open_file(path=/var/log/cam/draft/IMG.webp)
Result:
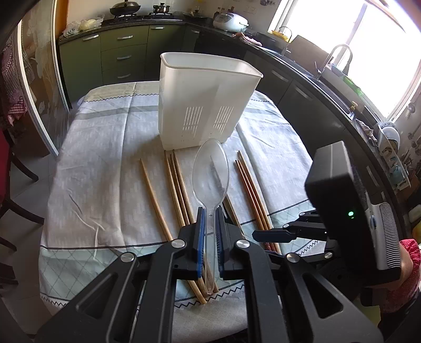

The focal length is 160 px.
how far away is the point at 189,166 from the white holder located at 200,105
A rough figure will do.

roughly 0.10 meters

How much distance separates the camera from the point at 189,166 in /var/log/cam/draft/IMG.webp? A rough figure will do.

roughly 0.27 meters

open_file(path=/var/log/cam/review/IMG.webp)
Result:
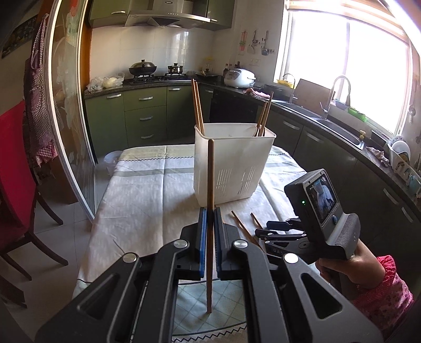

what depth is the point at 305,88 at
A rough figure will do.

roughly 1.16 meters

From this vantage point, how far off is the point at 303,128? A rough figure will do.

roughly 0.85 meters

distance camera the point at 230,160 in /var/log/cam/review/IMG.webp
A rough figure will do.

roughly 0.27 meters

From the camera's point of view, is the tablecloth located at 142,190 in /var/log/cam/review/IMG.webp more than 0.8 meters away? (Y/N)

N

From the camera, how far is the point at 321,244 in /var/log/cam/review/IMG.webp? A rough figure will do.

roughly 0.14 meters

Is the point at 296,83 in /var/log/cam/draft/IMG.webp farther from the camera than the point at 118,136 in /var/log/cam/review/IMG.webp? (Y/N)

N

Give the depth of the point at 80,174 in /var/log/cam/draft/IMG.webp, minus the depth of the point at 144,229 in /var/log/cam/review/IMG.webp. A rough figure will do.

-0.06 meters

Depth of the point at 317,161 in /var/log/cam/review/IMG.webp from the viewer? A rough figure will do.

roughly 0.82 meters

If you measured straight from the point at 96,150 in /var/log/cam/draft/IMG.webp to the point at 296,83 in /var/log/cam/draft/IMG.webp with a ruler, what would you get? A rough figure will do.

roughly 0.96 meters

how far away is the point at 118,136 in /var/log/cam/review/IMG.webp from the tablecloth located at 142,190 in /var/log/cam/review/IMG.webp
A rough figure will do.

roughly 1.47 meters

